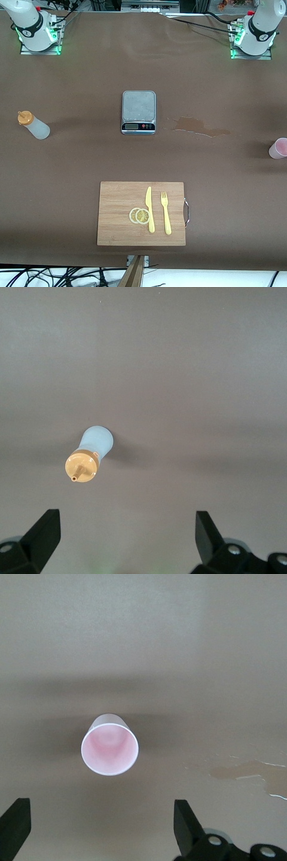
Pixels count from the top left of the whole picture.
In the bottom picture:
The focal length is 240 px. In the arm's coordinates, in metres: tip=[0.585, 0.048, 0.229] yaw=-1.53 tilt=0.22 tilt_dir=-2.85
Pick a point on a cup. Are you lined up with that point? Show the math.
Cup: at (109, 744)
Where the gripper would land: (104, 707)
Error right in the picture ≈ 0.008 m
Error up in the picture ≈ -0.060 m
Picture right, in the arm's axes = (cos(yaw), sin(yaw)) = (cos(-1.53), sin(-1.53)) = (0.041, -0.999)
Picture up, in the arm's axes = (-sin(yaw), cos(yaw)) = (0.999, 0.041)
Move = error right × picture right + error up × picture up = 0.008 × (0.041, -0.999) + (-0.060) × (0.999, 0.041) = (-0.060, -0.010) m
Target = tip + move = (0.585, 0.048) + (-0.060, -0.010) = (0.525, 0.038) m
Distance to move = √((-0.060)² + (-0.010)²) = 0.061 m
Lined up (within 0.02 m)? 0.061 ≥ 0.02, so no
